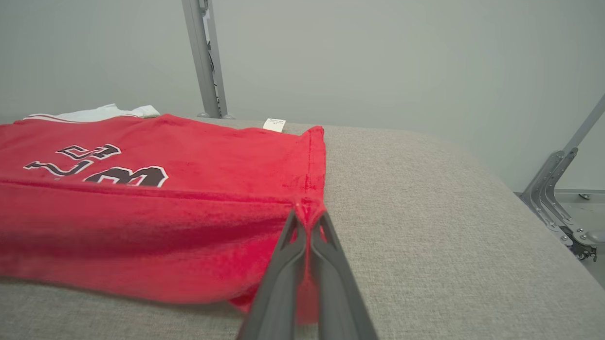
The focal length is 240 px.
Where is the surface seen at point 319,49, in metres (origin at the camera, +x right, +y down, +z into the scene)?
(0.038, -0.279, 0.580)

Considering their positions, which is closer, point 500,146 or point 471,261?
point 471,261

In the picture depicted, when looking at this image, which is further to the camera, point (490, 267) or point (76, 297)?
point (490, 267)

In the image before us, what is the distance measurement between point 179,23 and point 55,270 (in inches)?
23.75

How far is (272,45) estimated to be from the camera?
1.906 ft

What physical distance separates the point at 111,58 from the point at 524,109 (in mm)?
1060

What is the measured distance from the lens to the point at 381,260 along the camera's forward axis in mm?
166

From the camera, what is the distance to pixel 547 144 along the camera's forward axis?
2.179 feet

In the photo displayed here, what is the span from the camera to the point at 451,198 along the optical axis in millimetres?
238

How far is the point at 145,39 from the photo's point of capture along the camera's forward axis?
587 millimetres

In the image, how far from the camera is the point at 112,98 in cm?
66.7

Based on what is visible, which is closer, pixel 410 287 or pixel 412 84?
pixel 410 287

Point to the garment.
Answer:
(152,208)

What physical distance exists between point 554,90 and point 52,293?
0.938m

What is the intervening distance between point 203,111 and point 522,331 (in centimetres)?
73.7

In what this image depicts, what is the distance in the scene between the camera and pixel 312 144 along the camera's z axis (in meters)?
0.284

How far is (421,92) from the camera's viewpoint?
2.029 feet

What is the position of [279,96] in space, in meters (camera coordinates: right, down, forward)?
(-0.060, -0.190, 0.646)
